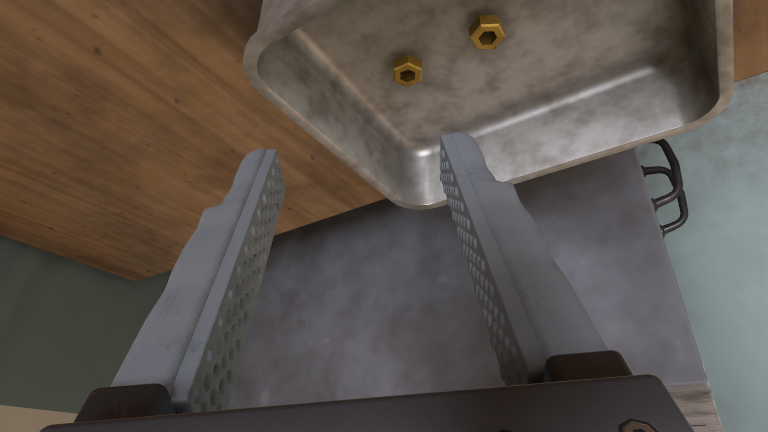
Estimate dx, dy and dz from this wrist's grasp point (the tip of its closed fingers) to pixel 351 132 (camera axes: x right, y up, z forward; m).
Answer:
(-0.008, 0.022, 0.066)

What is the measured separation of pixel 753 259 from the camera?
3.496ft

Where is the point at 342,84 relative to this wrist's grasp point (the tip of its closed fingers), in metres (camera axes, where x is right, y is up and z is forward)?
(-0.012, 0.046, 0.067)

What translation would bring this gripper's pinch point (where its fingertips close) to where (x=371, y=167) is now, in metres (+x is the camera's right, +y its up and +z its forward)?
(0.002, 0.006, 0.074)

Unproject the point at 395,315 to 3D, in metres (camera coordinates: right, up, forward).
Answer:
(0.010, -0.088, 0.428)

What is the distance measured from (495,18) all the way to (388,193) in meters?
0.099

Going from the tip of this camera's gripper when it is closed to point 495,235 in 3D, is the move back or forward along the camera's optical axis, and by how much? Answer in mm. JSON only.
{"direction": "back", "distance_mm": 59}

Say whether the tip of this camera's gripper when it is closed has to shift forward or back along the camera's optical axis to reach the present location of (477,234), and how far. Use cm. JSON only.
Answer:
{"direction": "back", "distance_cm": 5.6}

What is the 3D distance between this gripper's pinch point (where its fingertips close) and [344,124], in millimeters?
68

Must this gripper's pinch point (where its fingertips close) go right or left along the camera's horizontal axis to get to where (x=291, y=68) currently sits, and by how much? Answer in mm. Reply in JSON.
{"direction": "left", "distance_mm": 31}

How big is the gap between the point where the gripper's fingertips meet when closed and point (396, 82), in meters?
0.085

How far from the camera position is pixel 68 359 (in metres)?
0.418

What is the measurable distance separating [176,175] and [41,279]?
0.210m

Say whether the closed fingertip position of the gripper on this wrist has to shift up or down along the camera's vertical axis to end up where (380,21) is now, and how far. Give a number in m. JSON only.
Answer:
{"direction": "up", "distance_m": 0.064}

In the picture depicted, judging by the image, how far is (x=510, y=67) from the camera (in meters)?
0.227

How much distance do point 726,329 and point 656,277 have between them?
36.40 inches

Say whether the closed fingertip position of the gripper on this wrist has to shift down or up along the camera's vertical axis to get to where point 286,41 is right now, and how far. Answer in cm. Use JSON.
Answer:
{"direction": "up", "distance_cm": 5.6}

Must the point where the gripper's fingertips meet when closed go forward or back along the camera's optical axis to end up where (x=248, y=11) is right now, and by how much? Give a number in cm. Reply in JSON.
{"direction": "forward", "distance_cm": 3.6}

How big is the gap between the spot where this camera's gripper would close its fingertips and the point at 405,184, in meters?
0.102

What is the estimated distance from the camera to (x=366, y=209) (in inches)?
19.80
